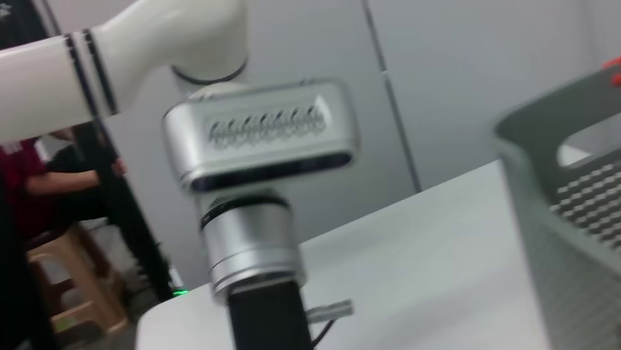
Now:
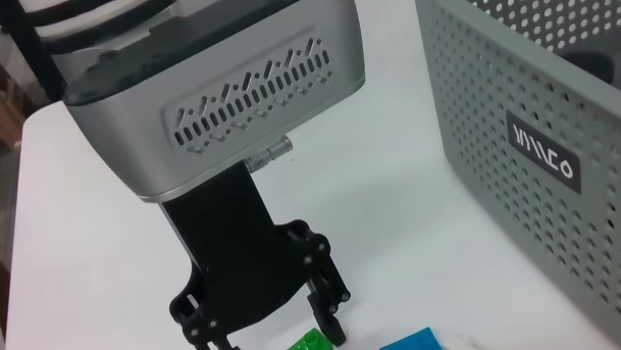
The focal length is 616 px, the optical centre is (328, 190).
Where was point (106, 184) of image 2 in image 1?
out of view
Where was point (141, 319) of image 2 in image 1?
out of view
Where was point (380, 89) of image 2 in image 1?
[477, 285]
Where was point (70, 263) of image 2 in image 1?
out of view
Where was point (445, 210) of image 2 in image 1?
out of view
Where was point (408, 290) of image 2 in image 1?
out of view
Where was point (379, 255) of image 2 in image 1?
out of view
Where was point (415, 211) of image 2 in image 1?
out of view
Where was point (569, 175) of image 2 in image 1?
out of view
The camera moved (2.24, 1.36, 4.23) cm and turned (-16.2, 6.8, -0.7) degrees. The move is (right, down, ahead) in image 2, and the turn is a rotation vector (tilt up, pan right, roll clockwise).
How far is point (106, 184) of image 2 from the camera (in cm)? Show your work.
Same point in image 1: out of view, so can't triangulate
Depth by eye ≈ 57.4 cm
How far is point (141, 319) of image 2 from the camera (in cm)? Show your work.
Same point in image 1: out of view, so can't triangulate
Depth by eye ≈ 42.9 cm
